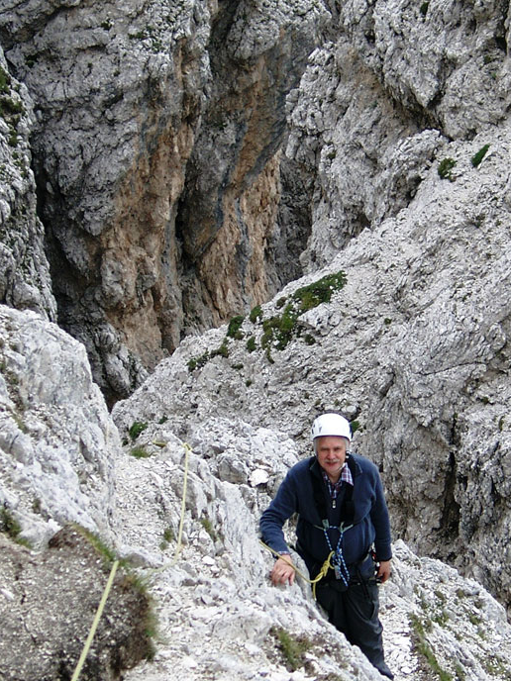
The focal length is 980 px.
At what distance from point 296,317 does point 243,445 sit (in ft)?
31.3

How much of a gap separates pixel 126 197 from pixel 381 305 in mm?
13312

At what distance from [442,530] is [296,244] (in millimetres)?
25366

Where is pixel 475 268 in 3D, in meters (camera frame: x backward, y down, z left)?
(-21.83, -1.63, -4.99)

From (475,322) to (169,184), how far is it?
1796 centimetres

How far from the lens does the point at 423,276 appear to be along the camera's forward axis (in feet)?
75.7

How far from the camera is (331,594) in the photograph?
390 inches

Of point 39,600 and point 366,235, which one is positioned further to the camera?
point 366,235

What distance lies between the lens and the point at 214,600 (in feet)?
30.8

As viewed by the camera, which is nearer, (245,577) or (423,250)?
(245,577)

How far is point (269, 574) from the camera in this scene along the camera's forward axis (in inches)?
404

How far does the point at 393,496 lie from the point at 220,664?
42.0 feet

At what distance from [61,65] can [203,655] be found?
1070 inches

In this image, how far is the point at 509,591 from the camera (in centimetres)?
1830

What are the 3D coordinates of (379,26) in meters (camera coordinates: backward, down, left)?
(-27.87, -9.09, -3.59)

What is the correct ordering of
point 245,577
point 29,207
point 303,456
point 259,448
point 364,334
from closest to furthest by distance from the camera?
point 245,577 < point 259,448 < point 303,456 < point 364,334 < point 29,207

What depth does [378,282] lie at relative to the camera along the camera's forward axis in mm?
23749

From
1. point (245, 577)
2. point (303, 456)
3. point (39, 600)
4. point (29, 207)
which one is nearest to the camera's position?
point (39, 600)

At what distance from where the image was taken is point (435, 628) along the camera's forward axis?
13.1 meters

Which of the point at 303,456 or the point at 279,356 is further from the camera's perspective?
the point at 279,356

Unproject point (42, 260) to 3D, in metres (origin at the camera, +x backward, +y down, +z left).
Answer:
(-31.26, -2.52, 6.70)

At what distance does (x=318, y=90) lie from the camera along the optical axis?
1258 inches

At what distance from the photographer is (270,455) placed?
15.2m
